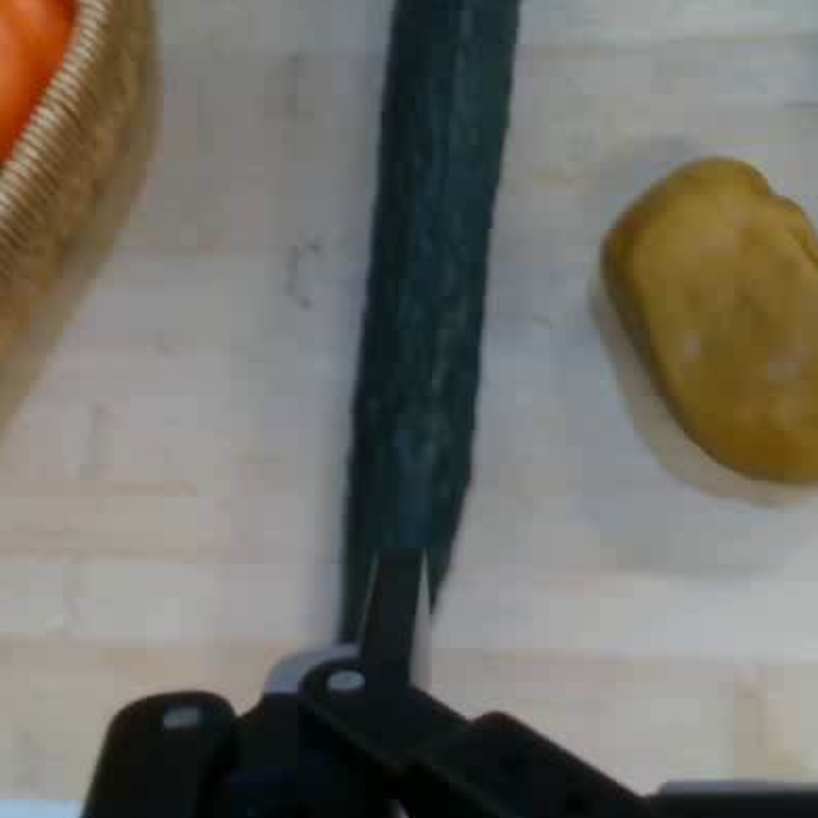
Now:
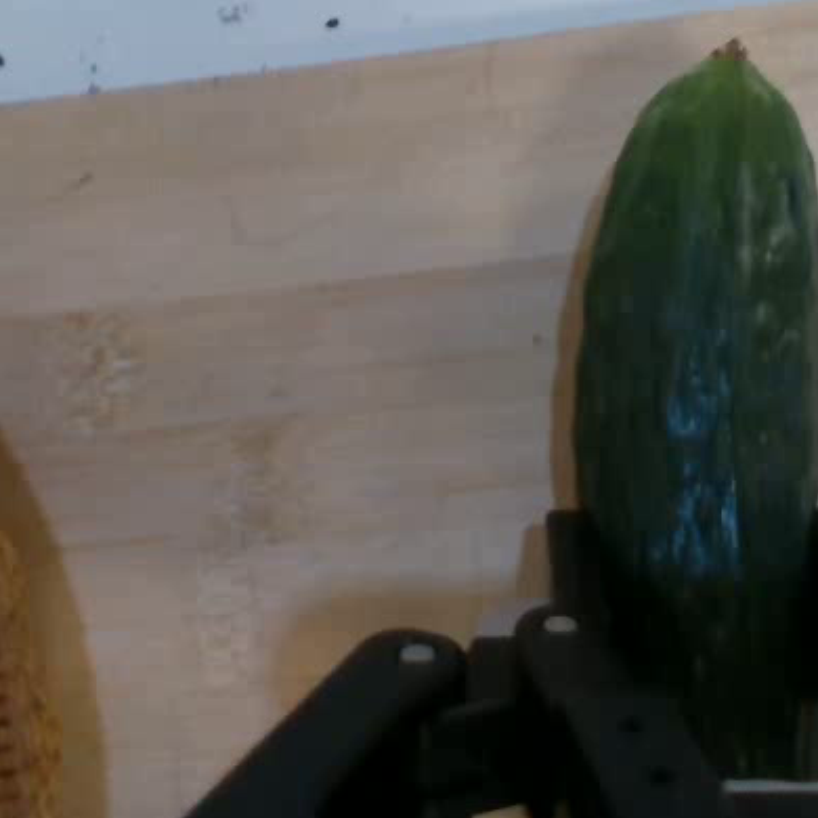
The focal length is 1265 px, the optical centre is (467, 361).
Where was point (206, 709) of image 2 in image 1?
[225, 62]
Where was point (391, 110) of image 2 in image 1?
out of view
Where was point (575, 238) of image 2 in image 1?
out of view
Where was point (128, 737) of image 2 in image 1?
[183, 72]
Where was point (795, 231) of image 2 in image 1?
out of view
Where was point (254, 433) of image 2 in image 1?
out of view
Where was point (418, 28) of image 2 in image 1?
out of view
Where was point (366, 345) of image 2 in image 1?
out of view
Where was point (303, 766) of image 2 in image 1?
on the gripper
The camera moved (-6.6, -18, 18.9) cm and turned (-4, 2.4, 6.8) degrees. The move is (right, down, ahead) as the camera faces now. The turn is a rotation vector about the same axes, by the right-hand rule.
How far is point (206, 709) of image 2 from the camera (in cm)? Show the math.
Match in image 1: (225, 62)
Lens distortion: small
With the camera's turn undone = (225, 62) rotated by (4, -2.4, -6.8) degrees = (125, -1)
Shift in y = -1 - 709 = -710 px
Pixels from centre = -1 - 361 = -362 px
Depth = (focal length × move down - pixels from centre × move ahead) / shift = (1265 × (-18) - (-362) × 18.9) / (-710) = (-22770 - (-6841.8)) / (-710) = -15928.2 / (-710) = 22.4 cm
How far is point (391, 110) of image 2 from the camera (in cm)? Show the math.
Match in image 1: out of view, so can't triangulate
Depth ≈ 25.0 cm
